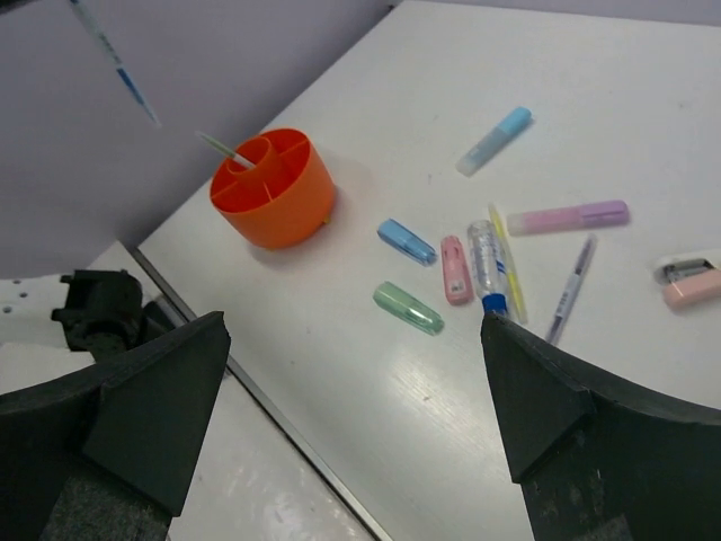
[request] Tell me which of point (604, 23) and point (279, 378) is more distant from the lens.
[reply] Point (604, 23).
[request] Give me the range from the camera to point (628, 47). I need it in mm. Roughly is fine.
[reply] 579 mm.
[request] distance camera point (318, 375)
I need it in mm. Roughly is fine.
[reply] 475 mm.
